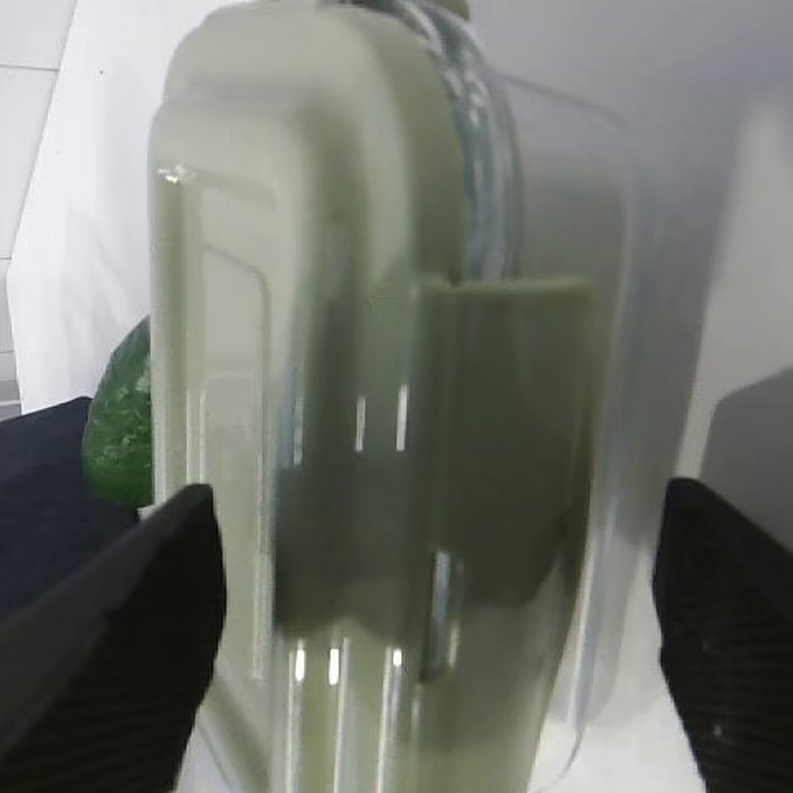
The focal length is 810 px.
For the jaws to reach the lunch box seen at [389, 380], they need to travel 0.5 cm left, 3.2 cm up and 1.2 cm back.
